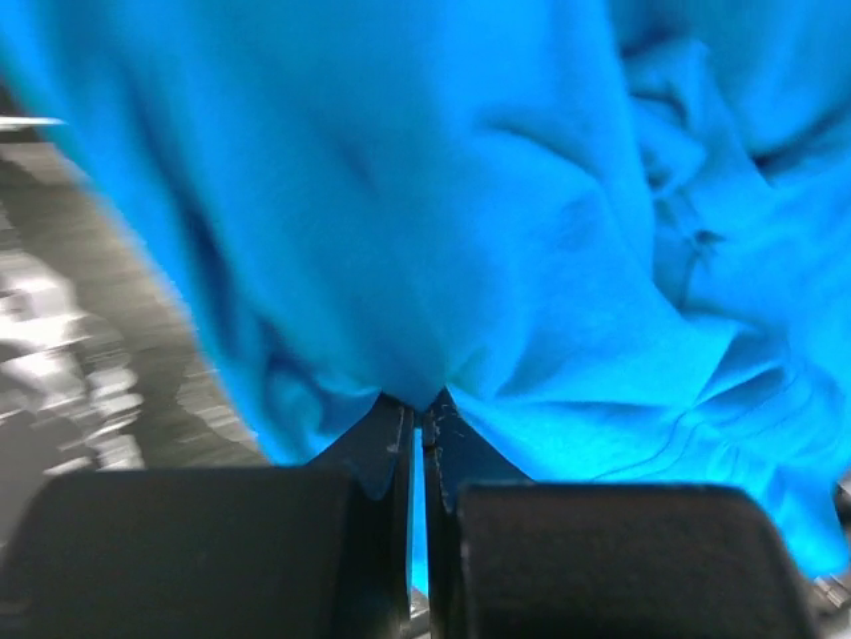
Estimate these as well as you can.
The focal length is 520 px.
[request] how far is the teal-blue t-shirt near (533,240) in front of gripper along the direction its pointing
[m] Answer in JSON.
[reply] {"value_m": 0.016}
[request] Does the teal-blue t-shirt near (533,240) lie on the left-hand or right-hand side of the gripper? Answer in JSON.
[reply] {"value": "right"}
